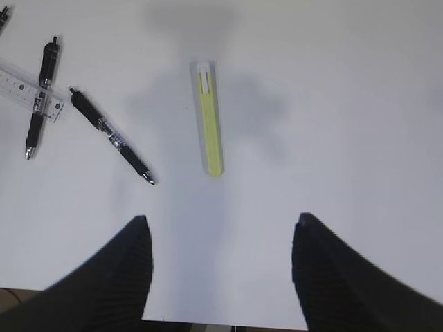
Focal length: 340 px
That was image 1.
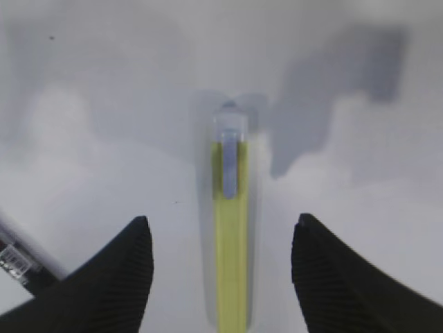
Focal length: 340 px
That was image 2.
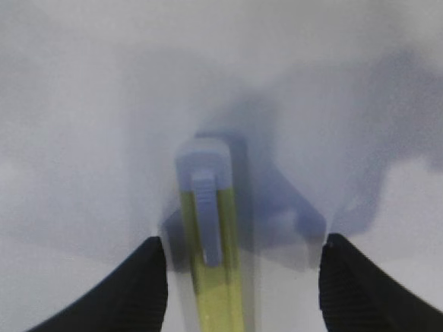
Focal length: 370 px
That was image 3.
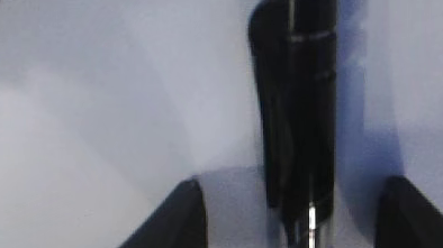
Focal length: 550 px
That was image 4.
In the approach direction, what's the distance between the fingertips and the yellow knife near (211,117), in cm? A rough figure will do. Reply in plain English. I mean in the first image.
The gripper's remaining advance to be level with the yellow knife near (211,117) is 26 centimetres.
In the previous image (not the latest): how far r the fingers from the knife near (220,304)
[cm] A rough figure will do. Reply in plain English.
From the fingertips, the distance to the knife near (220,304) comes to 2 centimetres.
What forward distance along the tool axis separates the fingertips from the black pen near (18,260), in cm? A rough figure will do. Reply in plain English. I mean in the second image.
Projected onto the approach axis, the distance from the fingertips to the black pen near (18,260) comes to 3 centimetres.
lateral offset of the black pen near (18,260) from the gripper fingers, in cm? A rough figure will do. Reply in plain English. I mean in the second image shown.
Measured sideways from the fingers, the position of the black pen near (18,260) is 10 centimetres to the left.
